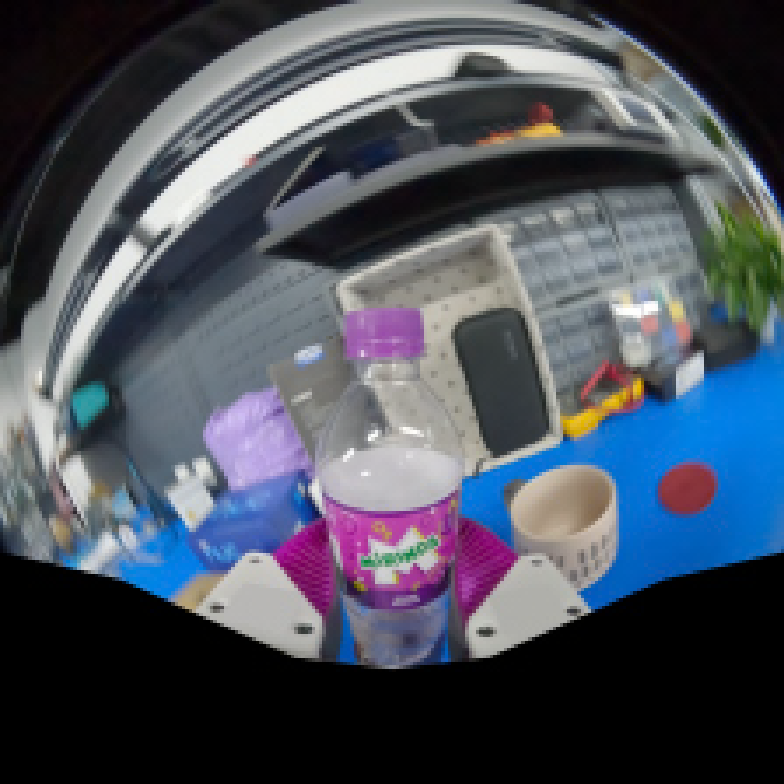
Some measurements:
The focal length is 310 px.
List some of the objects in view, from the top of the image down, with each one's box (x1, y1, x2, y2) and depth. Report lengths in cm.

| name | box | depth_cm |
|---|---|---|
| beige storage bin | [332, 224, 564, 472] | 46.0 |
| white small bottle | [315, 308, 462, 668] | 9.3 |
| black speaker | [455, 308, 550, 458] | 40.5 |
| gray cardboard box | [266, 336, 354, 458] | 48.8 |
| yellow tool | [560, 378, 644, 441] | 40.5 |
| purple plastic bag | [203, 388, 312, 490] | 51.3 |
| beige ceramic mug | [504, 466, 620, 592] | 24.9 |
| blue box | [189, 472, 318, 570] | 35.0 |

